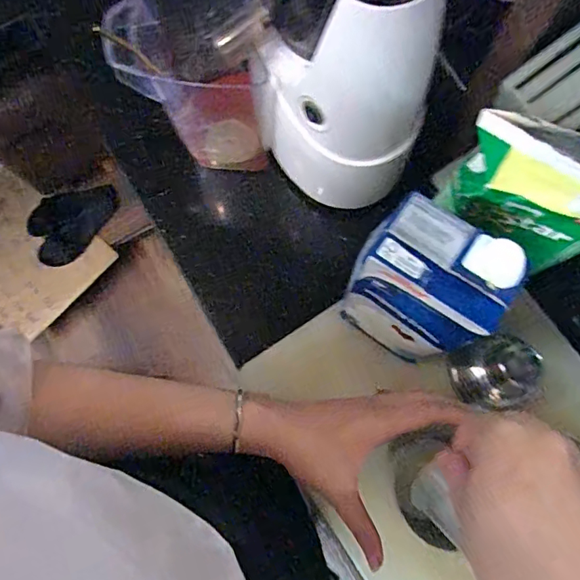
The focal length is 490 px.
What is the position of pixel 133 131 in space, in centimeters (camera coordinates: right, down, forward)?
(-16.3, -16.5, 50.7)

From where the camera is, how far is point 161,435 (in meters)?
0.359

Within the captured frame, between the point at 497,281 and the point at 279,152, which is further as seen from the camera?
the point at 279,152

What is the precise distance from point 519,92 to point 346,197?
0.838 ft

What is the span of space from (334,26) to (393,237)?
147mm

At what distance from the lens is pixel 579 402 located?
1.478 feet

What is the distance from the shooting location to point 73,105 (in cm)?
47.3

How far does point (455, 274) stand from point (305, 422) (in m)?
0.162

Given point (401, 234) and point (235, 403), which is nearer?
point (401, 234)

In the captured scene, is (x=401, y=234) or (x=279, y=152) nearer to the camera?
(x=401, y=234)

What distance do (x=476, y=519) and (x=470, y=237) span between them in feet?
0.556

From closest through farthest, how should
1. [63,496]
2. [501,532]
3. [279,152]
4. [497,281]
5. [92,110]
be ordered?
[63,496] < [501,532] < [497,281] < [92,110] < [279,152]

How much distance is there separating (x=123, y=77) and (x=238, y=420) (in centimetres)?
31.8

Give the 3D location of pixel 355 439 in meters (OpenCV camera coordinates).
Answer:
(0.051, 0.116, 0.376)

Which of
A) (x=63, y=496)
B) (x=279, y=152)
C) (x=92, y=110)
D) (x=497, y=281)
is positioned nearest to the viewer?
(x=63, y=496)

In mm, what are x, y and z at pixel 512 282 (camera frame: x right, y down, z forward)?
(141, -5, 310)

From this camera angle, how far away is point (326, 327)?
19.58 inches

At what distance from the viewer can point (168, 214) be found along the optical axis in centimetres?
62.7

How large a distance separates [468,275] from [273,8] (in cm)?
26.0

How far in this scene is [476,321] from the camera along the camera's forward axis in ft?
1.048

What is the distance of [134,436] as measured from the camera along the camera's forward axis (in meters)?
0.354

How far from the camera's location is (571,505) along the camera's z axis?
0.702 ft

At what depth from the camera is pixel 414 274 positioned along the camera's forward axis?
1.038 ft
